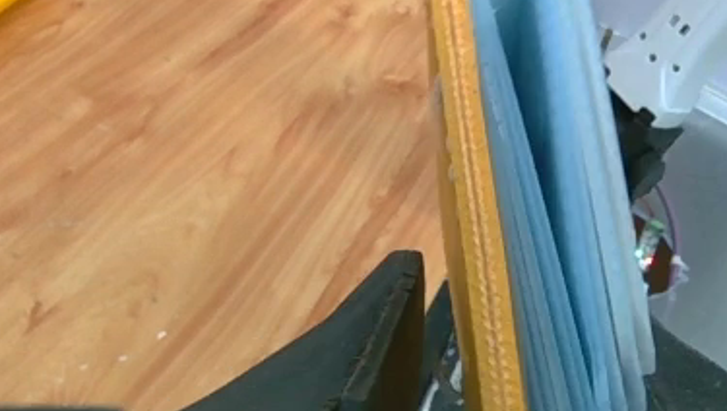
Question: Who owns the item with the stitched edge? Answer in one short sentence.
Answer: The photo doesn't show who owns it, so I can't tell.

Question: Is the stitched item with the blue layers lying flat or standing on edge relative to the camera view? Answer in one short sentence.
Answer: It is seen edge-on, with its layers side by side rather than face up to the camera.

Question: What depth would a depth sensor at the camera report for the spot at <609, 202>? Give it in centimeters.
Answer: About 8.6cm.

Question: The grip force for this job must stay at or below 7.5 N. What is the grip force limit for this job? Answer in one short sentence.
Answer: The grip force limit is 7.5 N.

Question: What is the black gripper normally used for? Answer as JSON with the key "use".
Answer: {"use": "grasping and holding objects"}

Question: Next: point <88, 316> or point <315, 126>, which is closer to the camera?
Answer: Point <88, 316>.

